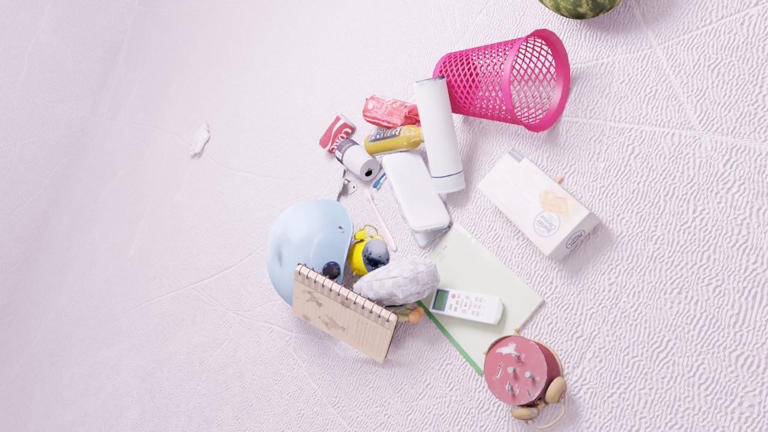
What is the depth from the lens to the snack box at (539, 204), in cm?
99.4
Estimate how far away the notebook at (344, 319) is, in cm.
109.5
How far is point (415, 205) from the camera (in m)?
1.143
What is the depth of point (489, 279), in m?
1.055
